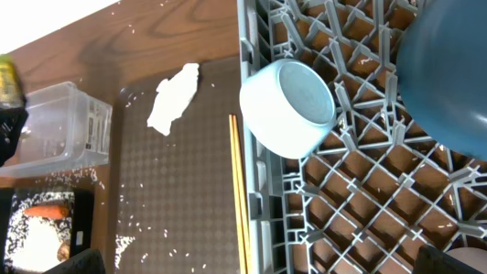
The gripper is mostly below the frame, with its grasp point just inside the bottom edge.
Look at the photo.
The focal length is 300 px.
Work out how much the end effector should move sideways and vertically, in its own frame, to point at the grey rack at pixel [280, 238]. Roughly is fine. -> Right: 1 in, down: 7 in
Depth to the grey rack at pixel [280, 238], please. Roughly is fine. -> About 15 in
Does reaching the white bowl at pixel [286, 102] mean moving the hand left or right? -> Right
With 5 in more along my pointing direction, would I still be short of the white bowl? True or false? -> True
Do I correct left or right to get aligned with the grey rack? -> Right
